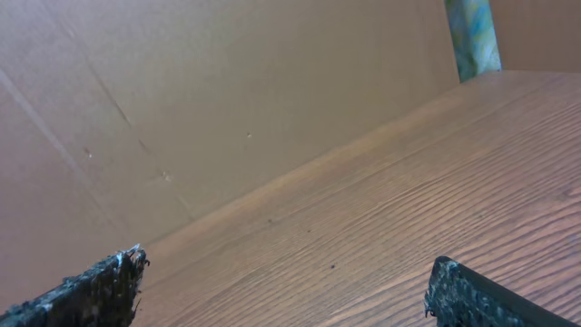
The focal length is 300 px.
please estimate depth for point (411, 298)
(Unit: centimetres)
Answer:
27.3 cm
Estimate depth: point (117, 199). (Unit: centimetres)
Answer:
60.4 cm
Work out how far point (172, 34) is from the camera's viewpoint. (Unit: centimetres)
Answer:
53.2 cm
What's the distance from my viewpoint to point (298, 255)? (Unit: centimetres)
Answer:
39.6 cm
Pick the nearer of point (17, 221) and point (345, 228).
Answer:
point (345, 228)
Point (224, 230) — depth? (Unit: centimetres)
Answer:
54.7 cm
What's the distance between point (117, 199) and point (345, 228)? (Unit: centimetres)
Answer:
47.6 cm
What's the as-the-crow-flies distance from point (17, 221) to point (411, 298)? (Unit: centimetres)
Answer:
72.6 cm
